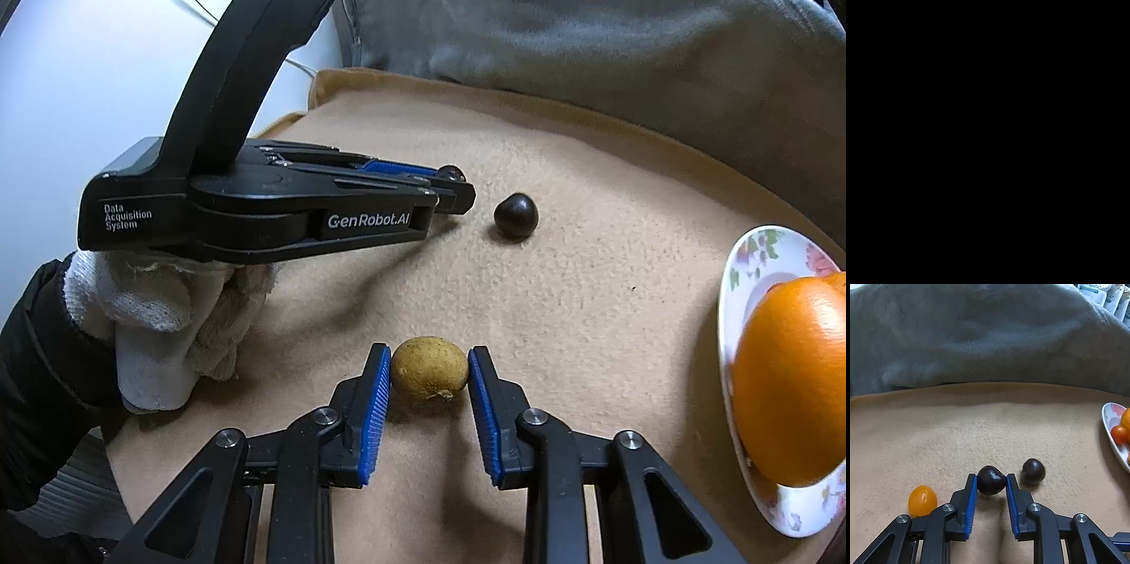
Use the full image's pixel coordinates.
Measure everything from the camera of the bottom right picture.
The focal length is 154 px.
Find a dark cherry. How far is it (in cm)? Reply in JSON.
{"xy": [991, 479], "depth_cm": 11.4}
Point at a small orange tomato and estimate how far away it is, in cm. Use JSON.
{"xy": [922, 500], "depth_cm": 10.4}
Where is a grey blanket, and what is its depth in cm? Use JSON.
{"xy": [970, 335], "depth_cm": 14.6}
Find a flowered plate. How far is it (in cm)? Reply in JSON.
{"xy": [1110, 419], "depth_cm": 20.6}
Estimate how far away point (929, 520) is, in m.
0.07
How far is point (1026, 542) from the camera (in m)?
0.11
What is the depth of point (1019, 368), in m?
0.19
